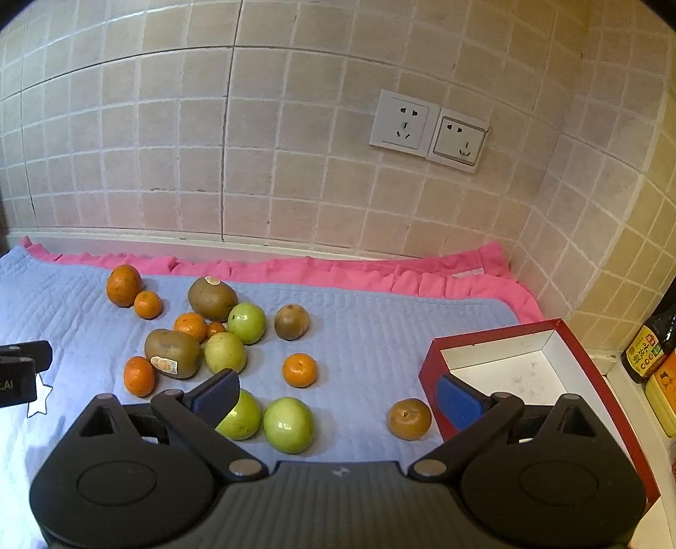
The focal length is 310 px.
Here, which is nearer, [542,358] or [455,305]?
[542,358]

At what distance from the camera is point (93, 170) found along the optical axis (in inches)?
14.95

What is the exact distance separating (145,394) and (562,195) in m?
0.63

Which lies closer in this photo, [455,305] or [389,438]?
[389,438]

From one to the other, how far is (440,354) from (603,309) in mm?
319

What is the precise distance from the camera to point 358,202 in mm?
466

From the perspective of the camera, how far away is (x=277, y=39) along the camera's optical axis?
0.30m

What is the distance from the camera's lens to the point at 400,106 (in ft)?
1.21

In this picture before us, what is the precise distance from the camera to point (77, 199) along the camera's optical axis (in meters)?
0.41

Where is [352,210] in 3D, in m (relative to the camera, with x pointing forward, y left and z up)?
(0.474, -0.020, 0.137)

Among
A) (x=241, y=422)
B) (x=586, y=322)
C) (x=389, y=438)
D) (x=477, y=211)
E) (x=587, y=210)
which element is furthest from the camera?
(x=477, y=211)

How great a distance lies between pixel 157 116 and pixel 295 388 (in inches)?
16.75

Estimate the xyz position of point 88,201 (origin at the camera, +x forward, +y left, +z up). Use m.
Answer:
(0.412, 0.448, 0.174)

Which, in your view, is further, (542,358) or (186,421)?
(542,358)

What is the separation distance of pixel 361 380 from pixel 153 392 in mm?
236

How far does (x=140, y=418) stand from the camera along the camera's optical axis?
0.08 metres

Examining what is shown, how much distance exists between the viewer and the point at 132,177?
1.321 ft

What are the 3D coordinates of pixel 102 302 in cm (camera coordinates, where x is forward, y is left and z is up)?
(36.3, 34.3, -0.4)

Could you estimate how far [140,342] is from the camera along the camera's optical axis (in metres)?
0.33

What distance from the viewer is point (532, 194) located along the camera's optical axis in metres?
0.46

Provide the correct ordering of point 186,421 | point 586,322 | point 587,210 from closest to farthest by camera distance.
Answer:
point 186,421
point 587,210
point 586,322

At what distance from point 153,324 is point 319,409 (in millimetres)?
236

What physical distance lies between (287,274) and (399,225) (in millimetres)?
195
